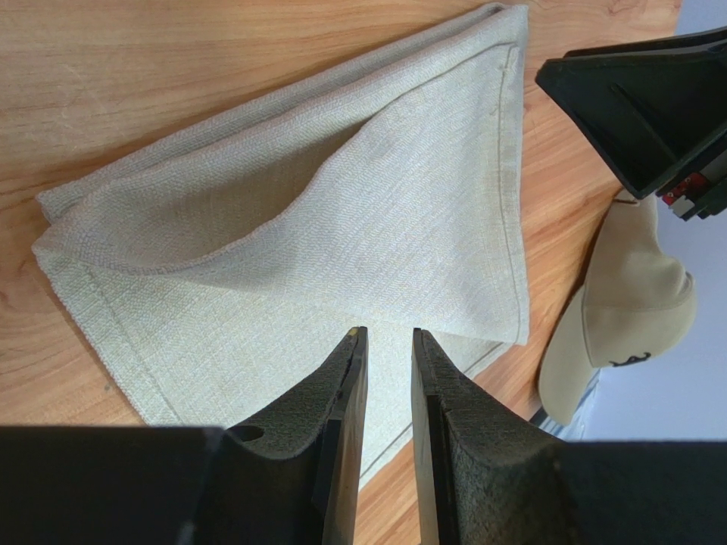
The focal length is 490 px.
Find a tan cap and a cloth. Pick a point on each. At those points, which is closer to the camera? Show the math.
Tan cap: pixel (628, 316), depth ≈ 49.5 cm
Cloth: pixel (312, 218), depth ≈ 20.6 cm
Comparison: 20.6 < 49.5
Answer: cloth
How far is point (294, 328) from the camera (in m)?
0.22
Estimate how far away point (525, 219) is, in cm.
37.4
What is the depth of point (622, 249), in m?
0.49
